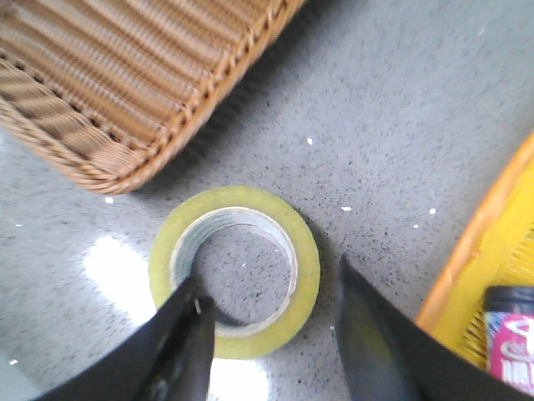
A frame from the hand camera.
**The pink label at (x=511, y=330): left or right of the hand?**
Right.

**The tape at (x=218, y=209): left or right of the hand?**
Left.

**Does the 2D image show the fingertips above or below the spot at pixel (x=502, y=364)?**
Above.

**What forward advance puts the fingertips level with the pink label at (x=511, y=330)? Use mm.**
105mm.

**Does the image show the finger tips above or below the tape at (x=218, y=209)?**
Below.

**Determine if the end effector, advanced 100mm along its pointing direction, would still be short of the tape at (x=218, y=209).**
Yep.

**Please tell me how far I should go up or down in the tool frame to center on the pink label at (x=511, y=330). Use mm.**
Down 93mm.

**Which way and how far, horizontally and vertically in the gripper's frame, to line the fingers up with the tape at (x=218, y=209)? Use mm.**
Left 35mm and down 36mm.

